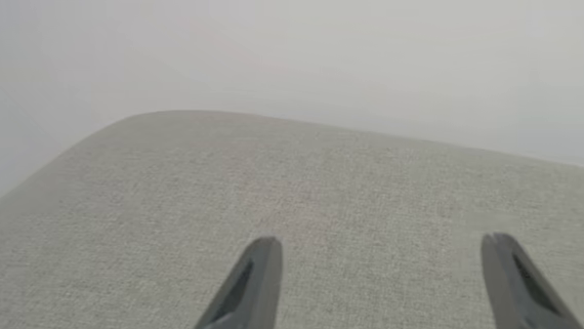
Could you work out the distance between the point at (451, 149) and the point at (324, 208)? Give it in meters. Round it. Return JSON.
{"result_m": 0.14}
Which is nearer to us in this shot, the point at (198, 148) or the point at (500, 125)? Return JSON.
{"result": "point at (198, 148)"}
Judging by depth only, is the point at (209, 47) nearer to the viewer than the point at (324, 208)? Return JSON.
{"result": false}
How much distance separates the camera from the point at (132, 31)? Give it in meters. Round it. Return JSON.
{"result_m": 0.66}
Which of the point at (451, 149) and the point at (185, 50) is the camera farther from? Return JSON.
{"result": "point at (185, 50)"}
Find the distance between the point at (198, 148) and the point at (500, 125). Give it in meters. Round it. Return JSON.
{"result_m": 0.36}
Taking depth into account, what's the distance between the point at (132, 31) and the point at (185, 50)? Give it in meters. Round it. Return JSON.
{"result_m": 0.07}
